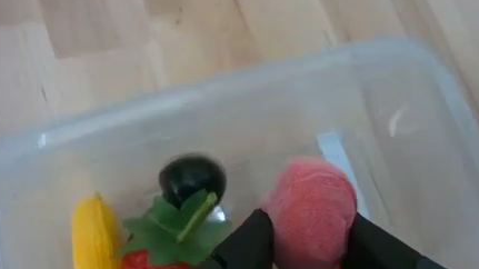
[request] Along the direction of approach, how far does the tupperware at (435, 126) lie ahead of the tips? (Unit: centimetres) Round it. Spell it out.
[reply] Nine centimetres.
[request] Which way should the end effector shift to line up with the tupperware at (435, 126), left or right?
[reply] Right.
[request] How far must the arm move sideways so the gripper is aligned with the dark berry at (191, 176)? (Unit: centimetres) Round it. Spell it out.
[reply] Four centimetres left.
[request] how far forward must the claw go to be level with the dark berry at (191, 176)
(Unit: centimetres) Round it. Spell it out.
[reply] Three centimetres.
